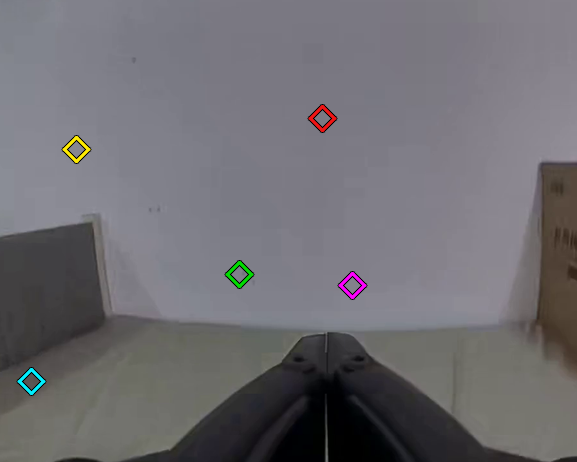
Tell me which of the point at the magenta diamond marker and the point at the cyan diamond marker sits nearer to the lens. I'd say the point at the cyan diamond marker.
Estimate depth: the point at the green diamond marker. About 117.2 cm.
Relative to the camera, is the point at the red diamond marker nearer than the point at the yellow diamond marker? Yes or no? Yes
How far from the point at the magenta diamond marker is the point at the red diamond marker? About 51.2 cm, straight-line.
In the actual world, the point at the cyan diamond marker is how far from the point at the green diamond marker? Approximately 70.2 cm.
